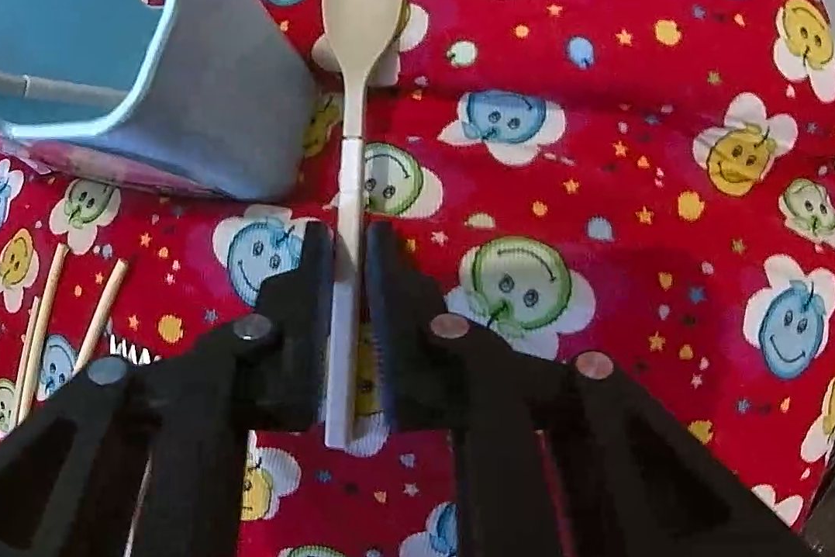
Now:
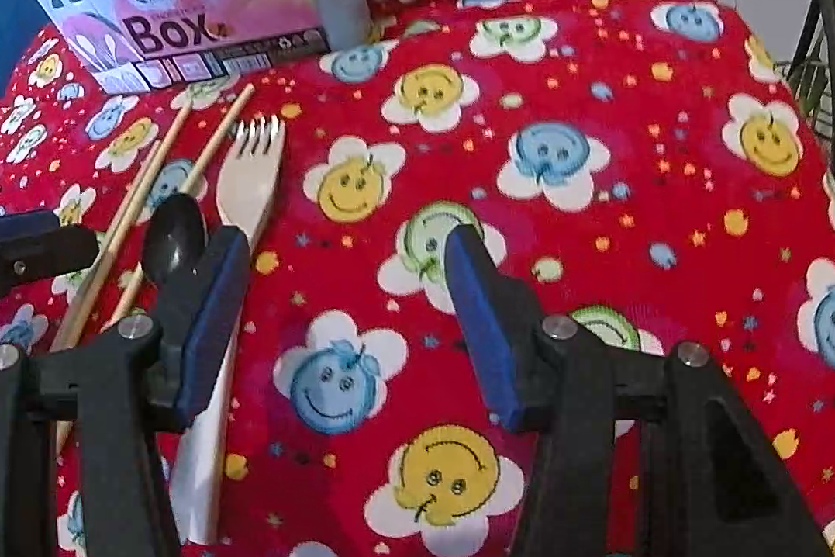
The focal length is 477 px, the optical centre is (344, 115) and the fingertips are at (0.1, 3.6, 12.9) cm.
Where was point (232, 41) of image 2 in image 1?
[96, 175]
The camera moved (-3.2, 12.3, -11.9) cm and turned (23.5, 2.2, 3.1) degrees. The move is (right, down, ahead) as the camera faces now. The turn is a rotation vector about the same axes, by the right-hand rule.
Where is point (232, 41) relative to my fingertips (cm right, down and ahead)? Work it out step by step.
Same point in image 1: (96, 175)
Lens distortion: significant, but it mostly cancels in the depth
With the camera's turn undone = (96, 175) rotated by (-23.5, -2.2, -3.1) degrees = (39, 420)
Parallax in y = 420 - 41 = 379 px
Pixels from centre = 420 - 115 = 305 px
Depth = (focal length × move down - pixels from centre × move ahead) / parallax = (477 × 12.3 - 305 × (-11.9)) / 379 = (5867.1 - (-3629.5)) / 379 = 9496.6 / 379 = 25.1 cm
Right of the camera ≈ -6.1 cm
Down from the camera ≈ -4.0 cm
From the fingertips = (right, down, depth) - fingertips = (-6.1, -4.0, 25.1) - (0.1, 3.6, 12.9) = (-6.2, -7.6, 12.2) cm
Would closing now pinch that exact spot? no
